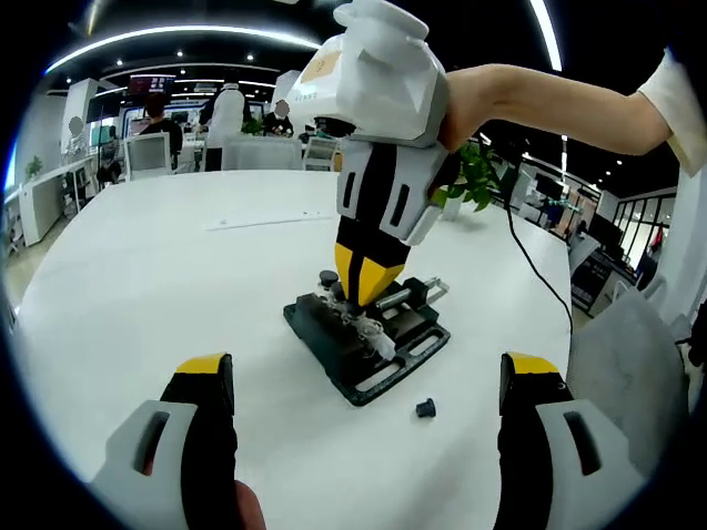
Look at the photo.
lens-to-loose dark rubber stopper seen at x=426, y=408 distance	169 millimeters
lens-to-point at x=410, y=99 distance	80 millimeters
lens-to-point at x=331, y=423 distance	158 millimeters
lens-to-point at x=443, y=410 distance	178 millimeters
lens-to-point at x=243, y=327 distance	228 millimeters
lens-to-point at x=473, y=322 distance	307 millimeters
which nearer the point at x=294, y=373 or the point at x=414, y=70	The point at x=414, y=70
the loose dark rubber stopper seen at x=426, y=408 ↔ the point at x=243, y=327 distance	198 millimeters
